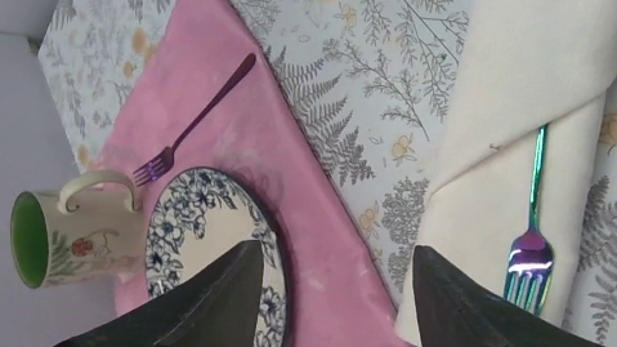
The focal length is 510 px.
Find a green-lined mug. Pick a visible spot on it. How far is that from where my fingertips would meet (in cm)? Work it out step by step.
Where the fingertips would meet: at (335, 256), depth: about 14.9 cm
Green-lined mug: at (80, 232), depth: about 51.4 cm
Forward = object depth - fingertip depth = 51.4 - 14.9 = 36.5 cm
Right of the fingertips: about -26.5 cm
Down from the fingertips: about 2.0 cm
Distance = sqrt(forward^2 + right^2 + down^2) = sqrt(36.5^2 + (-26.5)^2 + 2.0^2) = 45.1 cm
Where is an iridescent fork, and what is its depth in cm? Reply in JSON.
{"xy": [526, 280], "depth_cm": 27.9}
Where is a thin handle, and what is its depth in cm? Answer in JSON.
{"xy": [249, 61], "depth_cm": 44.6}
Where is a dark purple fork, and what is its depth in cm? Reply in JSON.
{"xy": [162, 161], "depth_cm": 54.2}
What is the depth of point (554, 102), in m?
0.26
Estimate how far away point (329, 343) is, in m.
0.40
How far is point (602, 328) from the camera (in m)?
0.28
